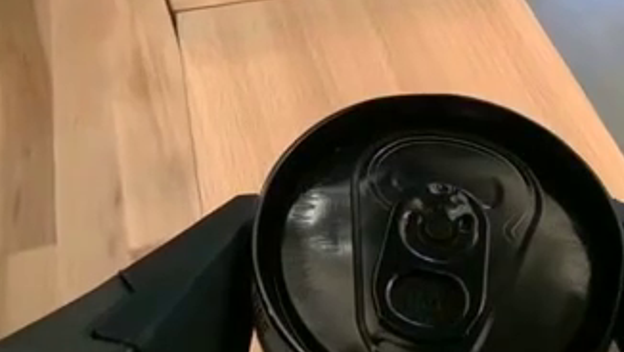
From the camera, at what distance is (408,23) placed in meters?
0.335

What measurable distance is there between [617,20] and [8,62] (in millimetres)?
1707

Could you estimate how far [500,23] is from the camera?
13.10 inches

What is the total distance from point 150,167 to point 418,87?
0.236 metres

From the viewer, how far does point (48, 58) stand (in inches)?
20.89

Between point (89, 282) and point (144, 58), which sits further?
point (144, 58)

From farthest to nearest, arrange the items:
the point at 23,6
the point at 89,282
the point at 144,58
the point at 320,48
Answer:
the point at 23,6
the point at 144,58
the point at 89,282
the point at 320,48

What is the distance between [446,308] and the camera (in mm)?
86

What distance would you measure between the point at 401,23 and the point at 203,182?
139 millimetres

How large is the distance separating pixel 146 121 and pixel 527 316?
1.435 ft

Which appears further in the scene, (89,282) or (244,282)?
(89,282)

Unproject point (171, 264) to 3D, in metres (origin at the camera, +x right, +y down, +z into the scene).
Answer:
(-0.017, 0.011, 0.081)

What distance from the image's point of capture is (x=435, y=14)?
0.338 metres

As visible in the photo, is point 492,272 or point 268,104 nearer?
point 492,272

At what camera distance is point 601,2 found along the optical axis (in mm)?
1774

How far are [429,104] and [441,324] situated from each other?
0.038 meters

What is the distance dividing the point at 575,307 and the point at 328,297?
35 millimetres

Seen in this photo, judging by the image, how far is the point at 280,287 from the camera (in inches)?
3.62

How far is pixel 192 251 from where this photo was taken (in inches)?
3.35

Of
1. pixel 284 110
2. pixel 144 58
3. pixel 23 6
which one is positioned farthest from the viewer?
pixel 23 6

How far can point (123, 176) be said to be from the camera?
1.521ft

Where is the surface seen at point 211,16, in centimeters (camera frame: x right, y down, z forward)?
(-5.4, -8.8, 34.1)

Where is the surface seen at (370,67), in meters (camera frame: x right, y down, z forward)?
(0.031, -0.056, 0.317)
